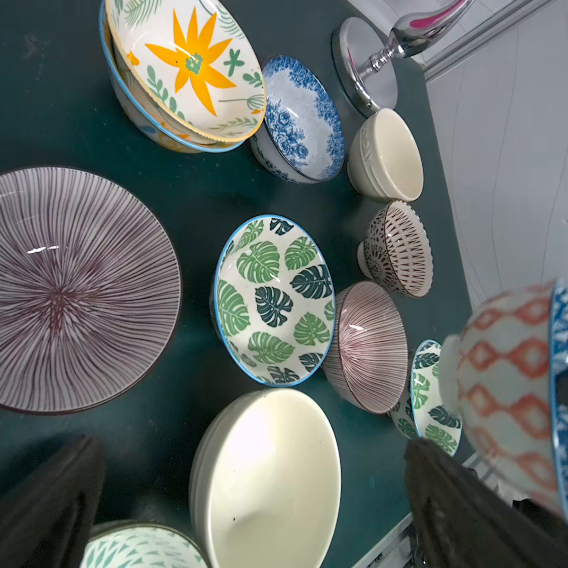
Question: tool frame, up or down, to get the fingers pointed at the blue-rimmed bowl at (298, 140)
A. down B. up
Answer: B.

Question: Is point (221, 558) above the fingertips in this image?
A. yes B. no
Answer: B.

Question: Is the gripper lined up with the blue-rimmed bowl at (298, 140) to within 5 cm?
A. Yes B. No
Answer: B.

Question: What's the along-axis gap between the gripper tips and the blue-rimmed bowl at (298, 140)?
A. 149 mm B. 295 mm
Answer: B.

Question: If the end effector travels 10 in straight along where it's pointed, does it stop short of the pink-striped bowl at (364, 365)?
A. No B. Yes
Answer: A.

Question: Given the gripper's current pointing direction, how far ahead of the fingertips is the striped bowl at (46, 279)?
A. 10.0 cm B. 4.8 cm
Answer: A.

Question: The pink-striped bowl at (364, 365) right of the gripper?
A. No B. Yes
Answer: B.

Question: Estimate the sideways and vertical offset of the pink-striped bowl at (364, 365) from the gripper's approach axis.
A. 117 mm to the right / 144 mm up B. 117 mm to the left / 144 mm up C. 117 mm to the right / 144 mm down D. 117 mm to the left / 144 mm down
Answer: C.

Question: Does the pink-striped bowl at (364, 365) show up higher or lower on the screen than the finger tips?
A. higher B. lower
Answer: A.

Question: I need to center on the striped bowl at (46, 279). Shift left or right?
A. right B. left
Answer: B.

